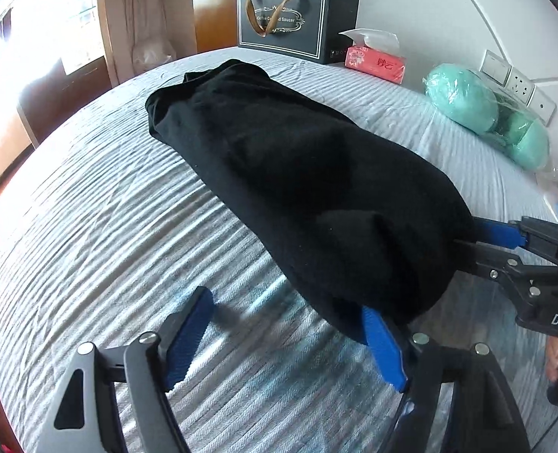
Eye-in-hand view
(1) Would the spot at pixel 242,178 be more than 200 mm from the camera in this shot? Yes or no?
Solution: no
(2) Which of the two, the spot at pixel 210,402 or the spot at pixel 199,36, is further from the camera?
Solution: the spot at pixel 199,36
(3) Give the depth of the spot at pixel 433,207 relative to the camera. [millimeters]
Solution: 97 mm
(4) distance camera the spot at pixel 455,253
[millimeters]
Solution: 97 mm
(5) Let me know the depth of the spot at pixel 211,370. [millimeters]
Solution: 96 mm
